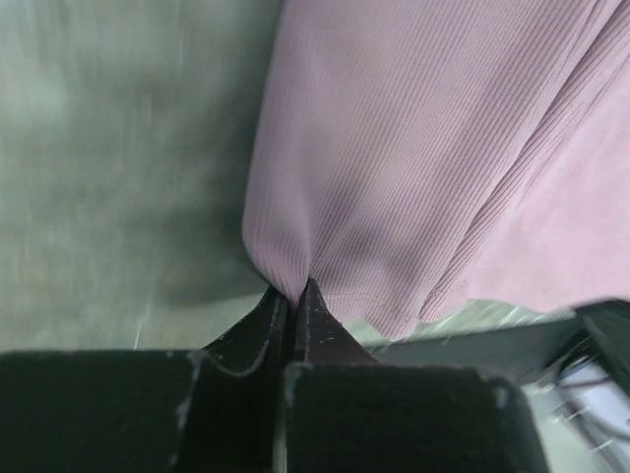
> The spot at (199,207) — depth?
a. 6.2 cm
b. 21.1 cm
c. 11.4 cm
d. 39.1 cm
c.
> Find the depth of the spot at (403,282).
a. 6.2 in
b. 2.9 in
a.
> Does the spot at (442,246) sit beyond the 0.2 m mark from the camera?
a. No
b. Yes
a.
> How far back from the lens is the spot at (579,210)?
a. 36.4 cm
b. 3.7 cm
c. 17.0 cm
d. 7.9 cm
c.
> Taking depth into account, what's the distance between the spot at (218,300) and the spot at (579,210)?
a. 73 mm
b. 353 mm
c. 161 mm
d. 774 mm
c.
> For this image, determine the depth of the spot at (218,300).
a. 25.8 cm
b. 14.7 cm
b.
